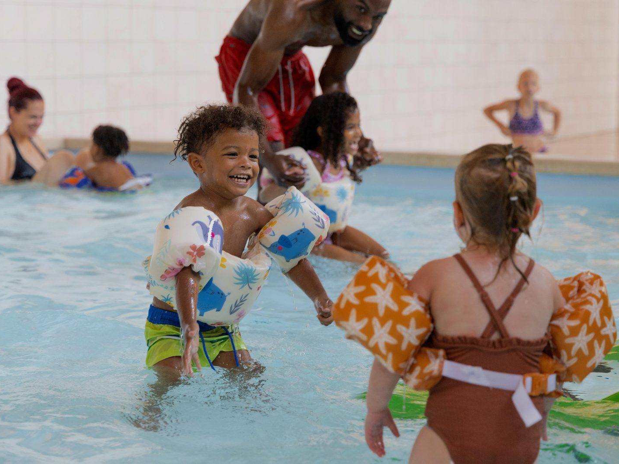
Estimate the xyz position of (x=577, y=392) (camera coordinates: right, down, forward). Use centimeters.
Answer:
(93, 56, 299)

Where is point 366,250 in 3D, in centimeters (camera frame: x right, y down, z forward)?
(32, 11, 494)

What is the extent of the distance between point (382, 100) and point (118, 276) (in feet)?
24.0

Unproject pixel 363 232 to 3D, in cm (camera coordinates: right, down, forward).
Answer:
(32, 0, 522)

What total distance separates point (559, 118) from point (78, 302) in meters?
7.27

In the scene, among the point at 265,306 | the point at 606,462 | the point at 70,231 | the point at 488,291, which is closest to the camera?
the point at 488,291

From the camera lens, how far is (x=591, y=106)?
52.6ft

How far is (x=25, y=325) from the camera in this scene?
3822mm

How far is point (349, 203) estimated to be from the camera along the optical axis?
4.85 metres

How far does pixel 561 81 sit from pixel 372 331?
14.1 metres

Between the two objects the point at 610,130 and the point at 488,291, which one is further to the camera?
the point at 610,130

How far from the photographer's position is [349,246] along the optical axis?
4.95 metres

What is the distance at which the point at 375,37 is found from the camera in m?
11.2

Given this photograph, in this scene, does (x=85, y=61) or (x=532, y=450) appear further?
(x=85, y=61)

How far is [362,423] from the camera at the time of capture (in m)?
2.71

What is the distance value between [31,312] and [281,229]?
163cm

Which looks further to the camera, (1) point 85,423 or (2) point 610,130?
(2) point 610,130

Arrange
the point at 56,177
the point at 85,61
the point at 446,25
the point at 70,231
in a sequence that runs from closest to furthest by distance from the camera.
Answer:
the point at 70,231
the point at 56,177
the point at 85,61
the point at 446,25

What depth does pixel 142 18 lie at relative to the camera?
29.3 feet

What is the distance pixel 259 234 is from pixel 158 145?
210 inches

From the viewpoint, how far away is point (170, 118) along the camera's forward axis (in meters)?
9.41

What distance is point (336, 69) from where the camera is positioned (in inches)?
198

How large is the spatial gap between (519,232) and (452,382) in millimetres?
383
